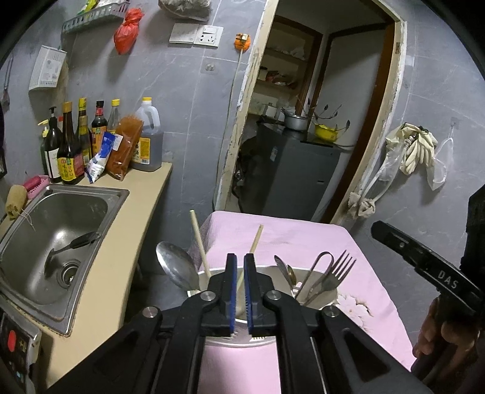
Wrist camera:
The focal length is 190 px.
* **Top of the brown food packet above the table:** 16.8 centimeters.
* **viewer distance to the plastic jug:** 54.1 centimeters.
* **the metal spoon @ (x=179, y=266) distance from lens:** 16.9 centimeters.
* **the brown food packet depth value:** 46.9 centimeters.
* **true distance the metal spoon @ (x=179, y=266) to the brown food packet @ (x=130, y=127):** 51.8 centimeters.
